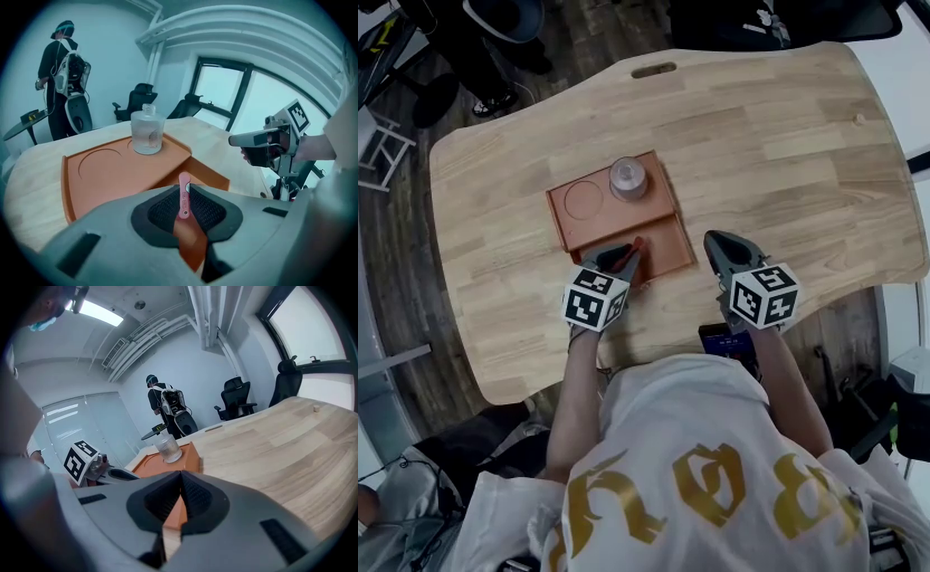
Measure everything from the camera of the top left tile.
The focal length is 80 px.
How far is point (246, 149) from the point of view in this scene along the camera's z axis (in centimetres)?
17.2

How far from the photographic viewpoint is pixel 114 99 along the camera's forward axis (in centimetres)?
132.7

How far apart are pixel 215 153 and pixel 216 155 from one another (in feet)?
0.044

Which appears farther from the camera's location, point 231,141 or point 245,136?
point 231,141

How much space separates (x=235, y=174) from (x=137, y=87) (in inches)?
55.97

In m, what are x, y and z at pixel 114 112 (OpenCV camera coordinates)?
(-1.212, -0.570, 1.266)

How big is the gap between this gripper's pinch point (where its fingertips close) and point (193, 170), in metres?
0.110

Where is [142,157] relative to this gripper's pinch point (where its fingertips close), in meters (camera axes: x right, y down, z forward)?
(-0.083, -0.025, 0.044)

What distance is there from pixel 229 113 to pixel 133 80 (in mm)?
2012

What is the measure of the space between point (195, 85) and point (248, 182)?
1699mm

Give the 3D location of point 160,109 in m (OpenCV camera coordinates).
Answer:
(-0.444, -0.719, 1.693)

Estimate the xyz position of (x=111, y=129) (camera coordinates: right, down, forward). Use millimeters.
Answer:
(-330, -63, 333)

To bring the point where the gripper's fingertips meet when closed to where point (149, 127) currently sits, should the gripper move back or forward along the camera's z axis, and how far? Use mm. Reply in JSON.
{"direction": "forward", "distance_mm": 26}

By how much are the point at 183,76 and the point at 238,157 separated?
1449mm

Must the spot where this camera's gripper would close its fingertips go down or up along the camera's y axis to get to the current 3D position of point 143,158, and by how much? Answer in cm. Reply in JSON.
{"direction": "up", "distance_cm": 2.3}

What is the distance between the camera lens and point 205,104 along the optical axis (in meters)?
1.433

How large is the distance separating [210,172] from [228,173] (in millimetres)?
143

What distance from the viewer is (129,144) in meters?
0.175

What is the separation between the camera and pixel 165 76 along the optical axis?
4.562ft

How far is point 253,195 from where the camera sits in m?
0.205

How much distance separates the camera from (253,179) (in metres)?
0.270

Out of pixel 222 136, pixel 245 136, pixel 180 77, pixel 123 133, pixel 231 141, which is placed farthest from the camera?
pixel 180 77

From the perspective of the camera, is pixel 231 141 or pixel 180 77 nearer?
pixel 231 141

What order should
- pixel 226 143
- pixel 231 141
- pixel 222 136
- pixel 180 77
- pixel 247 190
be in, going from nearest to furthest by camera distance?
pixel 231 141
pixel 247 190
pixel 226 143
pixel 222 136
pixel 180 77

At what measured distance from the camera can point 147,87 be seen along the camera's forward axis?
108.4cm

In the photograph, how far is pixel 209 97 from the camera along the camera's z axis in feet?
4.527

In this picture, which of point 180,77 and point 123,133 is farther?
point 180,77
